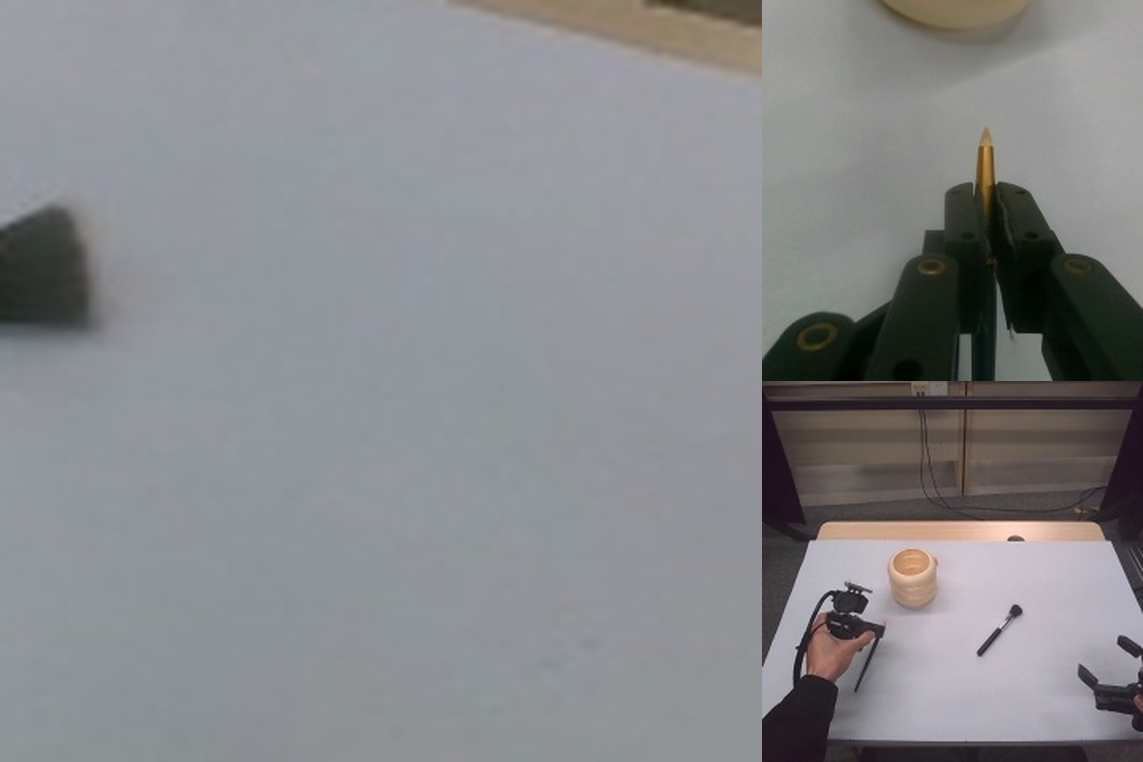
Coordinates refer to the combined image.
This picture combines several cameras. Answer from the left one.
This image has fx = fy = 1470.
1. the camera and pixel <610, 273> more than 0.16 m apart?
yes
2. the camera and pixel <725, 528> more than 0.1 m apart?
yes
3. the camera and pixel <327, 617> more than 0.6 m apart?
no
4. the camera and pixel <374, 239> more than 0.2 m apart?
yes
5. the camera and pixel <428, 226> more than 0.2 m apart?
yes
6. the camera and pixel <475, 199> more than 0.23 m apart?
yes
